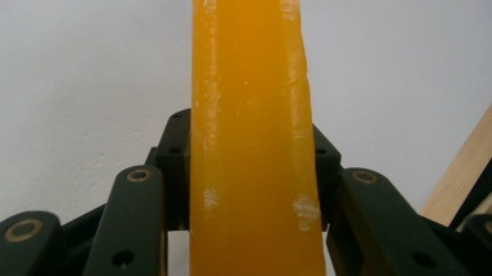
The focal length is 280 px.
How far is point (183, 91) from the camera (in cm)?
17.7
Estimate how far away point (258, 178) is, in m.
0.074
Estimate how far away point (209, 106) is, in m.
0.079
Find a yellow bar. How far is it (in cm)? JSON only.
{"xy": [257, 241], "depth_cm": 7.0}
